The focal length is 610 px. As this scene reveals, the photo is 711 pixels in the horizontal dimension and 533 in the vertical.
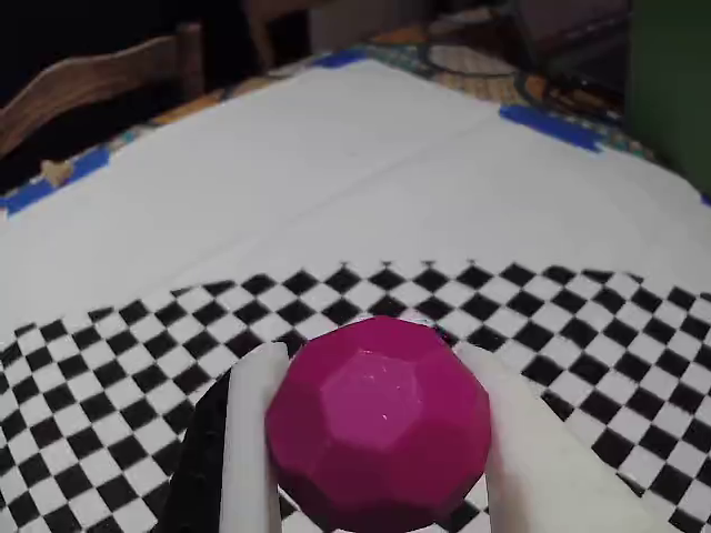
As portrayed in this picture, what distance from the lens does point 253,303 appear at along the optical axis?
377mm

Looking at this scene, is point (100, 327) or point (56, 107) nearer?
point (100, 327)

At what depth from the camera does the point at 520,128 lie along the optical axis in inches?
22.29

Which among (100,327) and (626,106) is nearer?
(100,327)

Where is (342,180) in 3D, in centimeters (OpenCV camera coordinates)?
(-4.6, -6.6, 49.2)

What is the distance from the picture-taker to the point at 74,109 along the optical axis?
58.5 centimetres

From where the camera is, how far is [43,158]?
58.5cm

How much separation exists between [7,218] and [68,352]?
0.763 feet

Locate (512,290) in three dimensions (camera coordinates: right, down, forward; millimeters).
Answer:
(71, 18, 381)

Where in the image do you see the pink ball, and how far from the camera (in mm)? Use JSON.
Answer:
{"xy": [378, 428], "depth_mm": 79}

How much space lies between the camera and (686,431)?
0.284m

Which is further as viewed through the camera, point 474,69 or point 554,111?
point 474,69

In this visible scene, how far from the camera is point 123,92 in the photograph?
2.017 feet

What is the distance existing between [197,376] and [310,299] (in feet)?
0.297

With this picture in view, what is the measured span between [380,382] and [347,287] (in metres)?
0.306

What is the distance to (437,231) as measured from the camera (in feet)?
1.419

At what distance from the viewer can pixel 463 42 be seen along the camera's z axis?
0.788 m

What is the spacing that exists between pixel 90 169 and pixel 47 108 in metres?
0.123
